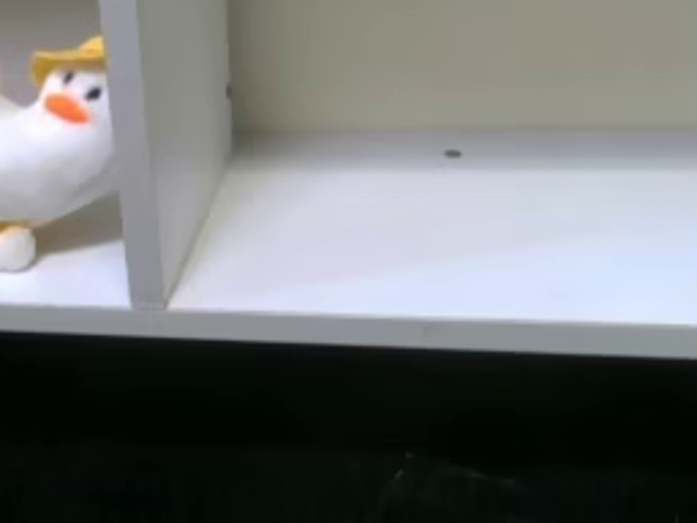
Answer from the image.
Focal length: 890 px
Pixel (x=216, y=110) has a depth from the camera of 413mm.
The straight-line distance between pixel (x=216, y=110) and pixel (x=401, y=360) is 148mm.
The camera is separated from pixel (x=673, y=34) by 464mm.
